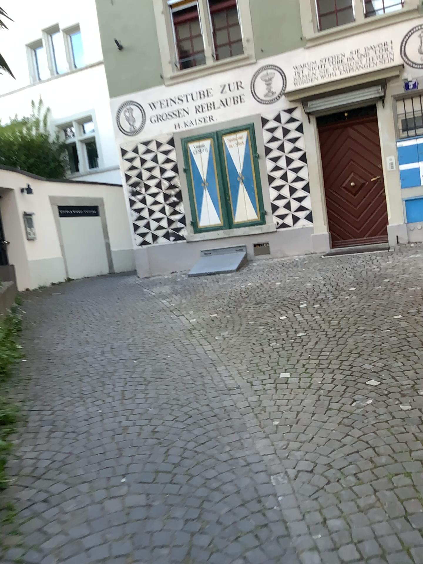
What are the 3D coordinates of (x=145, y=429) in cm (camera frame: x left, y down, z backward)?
(38, 90, -274)

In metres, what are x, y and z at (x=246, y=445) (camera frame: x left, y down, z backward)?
(-0.19, 0.90, -2.48)

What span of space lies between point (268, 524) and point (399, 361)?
5.79ft

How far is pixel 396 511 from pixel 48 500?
148 centimetres

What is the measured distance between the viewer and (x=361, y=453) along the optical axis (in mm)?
2238

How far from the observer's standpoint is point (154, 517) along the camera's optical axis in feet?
6.40

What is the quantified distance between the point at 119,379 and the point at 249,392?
1.07 meters

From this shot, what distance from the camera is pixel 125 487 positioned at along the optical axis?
2.18 meters

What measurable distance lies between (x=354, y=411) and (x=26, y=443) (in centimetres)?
186

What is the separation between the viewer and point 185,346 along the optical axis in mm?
4438

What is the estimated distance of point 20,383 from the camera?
3.64 metres

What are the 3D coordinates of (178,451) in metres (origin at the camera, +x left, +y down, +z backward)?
(0.17, 0.92, -2.46)

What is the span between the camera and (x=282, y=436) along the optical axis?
2527mm

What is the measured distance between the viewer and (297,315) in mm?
4938

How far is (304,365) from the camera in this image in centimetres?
348

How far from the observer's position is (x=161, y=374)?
12.1 ft
